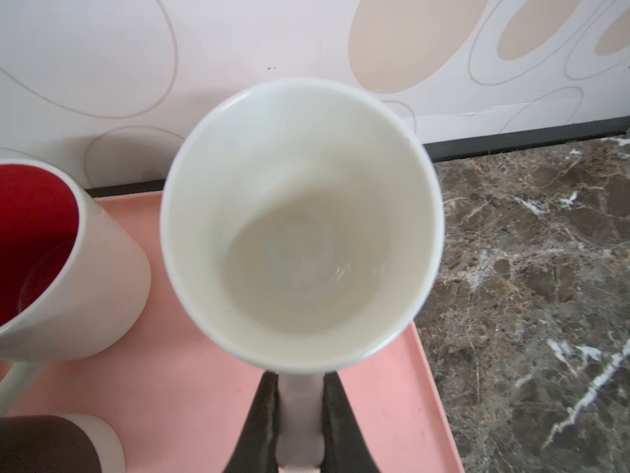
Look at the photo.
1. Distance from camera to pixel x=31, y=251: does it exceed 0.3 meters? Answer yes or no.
No.
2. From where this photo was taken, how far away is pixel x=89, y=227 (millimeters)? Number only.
114
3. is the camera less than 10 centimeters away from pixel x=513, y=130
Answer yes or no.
No.
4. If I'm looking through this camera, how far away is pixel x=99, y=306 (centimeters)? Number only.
12.7
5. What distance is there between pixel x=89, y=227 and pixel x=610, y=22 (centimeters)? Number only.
41.8
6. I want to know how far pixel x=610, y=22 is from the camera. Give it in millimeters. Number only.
247
